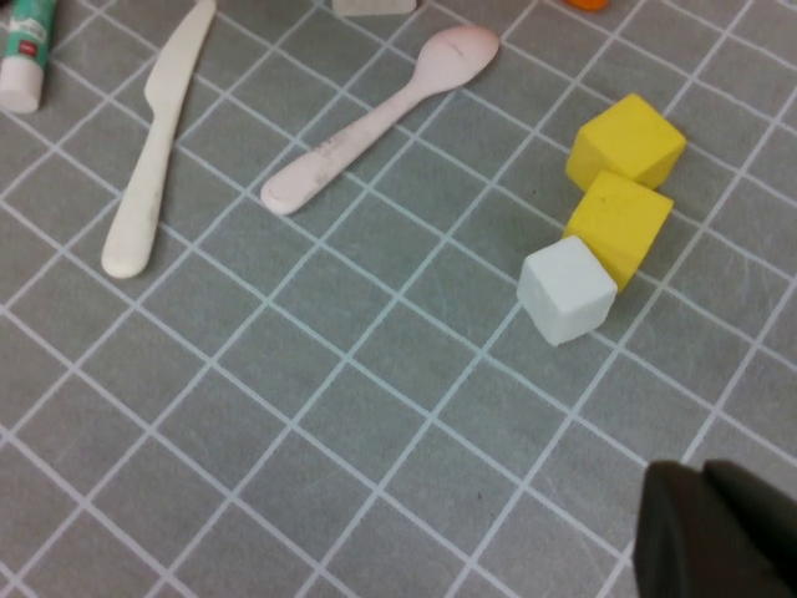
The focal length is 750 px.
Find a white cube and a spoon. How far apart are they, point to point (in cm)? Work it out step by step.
White cube: at (565, 289), depth ~ 32.9 cm
Spoon: at (455, 55), depth ~ 41.3 cm
Offset across the image ~ 13.7 cm
Depth offset = 41.3 - 32.9 = 8.4 cm
Distance = sqrt(offset across the image**2 + depth offset**2) = sqrt(13.7**2 + 8.4**2) = 16.1 cm
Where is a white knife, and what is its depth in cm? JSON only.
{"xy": [131, 236], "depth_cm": 37.1}
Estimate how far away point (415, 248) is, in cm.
37.5
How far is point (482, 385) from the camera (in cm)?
35.0
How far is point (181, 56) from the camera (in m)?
0.418
